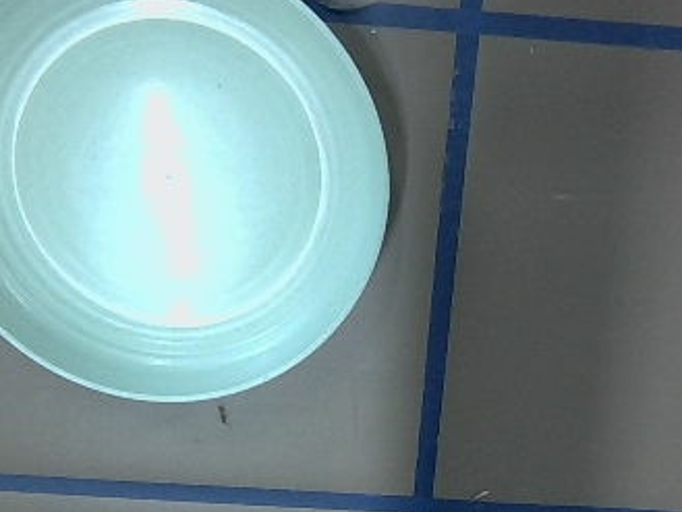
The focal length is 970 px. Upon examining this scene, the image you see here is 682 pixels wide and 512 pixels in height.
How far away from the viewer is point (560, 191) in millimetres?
437

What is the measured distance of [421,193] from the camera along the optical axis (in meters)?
0.44

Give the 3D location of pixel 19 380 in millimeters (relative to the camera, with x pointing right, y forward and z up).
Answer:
(-153, 475, -60)

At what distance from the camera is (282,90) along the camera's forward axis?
0.42 metres

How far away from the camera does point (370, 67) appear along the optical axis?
426 mm

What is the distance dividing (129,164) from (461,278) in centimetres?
15.7

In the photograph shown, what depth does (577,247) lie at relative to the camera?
0.44 m

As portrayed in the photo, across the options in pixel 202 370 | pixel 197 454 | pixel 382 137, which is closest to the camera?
pixel 382 137

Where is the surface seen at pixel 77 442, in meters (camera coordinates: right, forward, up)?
(-0.129, 0.483, -0.092)

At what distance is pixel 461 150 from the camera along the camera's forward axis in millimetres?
434

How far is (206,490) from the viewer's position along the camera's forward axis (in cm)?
48.7

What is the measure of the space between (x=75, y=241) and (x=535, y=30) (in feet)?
0.73

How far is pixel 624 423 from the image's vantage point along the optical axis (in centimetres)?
46.7

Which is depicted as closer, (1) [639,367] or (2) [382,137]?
(2) [382,137]

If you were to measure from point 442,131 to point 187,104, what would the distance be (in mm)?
111

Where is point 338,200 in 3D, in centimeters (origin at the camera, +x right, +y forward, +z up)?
(-0.1, 43.0, 2.4)

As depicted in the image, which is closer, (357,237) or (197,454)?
(357,237)

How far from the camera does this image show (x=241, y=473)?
48.4 cm

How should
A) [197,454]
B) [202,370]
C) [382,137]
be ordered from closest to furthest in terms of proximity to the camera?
[382,137]
[202,370]
[197,454]

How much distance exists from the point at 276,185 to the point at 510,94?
111 millimetres

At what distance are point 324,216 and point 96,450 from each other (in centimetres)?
16.8

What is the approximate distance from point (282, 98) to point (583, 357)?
0.611ft
